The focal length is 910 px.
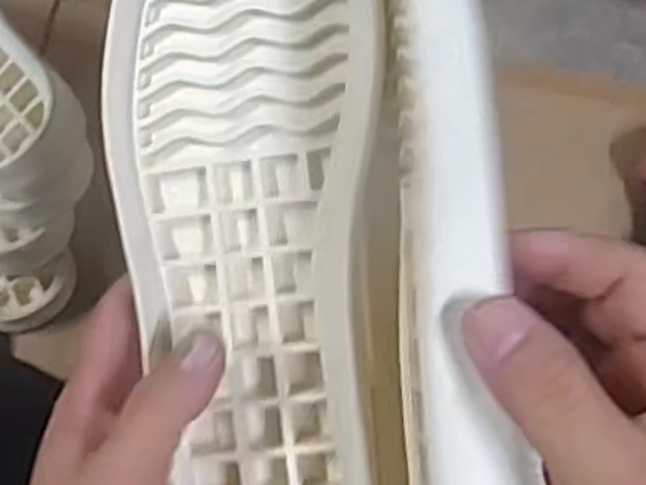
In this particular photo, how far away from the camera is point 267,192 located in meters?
0.32

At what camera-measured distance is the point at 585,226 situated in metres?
0.67

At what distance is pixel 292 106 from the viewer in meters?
0.32

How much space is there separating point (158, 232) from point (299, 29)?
3.49 inches

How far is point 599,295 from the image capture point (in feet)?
0.87

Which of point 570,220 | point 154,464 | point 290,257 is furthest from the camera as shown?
point 570,220

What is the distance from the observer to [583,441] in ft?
0.75

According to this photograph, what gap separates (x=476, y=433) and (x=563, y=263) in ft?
0.18

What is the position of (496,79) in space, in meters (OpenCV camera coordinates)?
(0.136, -0.130, 0.718)

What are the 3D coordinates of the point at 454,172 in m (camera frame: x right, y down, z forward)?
(0.036, -0.020, 0.252)

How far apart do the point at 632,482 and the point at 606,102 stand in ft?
1.70

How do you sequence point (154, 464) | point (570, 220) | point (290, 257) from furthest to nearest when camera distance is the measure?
point (570, 220), point (290, 257), point (154, 464)

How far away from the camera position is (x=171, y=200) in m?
0.33

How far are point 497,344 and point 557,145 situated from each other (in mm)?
484

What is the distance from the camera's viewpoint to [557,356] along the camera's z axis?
237 mm

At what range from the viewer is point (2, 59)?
19.90 inches

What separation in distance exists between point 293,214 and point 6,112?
245mm

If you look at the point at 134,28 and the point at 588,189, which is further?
the point at 588,189

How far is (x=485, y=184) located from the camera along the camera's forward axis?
252 mm

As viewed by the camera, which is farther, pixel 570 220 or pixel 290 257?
pixel 570 220

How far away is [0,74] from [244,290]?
10.14 inches

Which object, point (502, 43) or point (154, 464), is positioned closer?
point (154, 464)

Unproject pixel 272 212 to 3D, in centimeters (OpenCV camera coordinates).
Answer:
(-1.8, -1.1, 32.2)
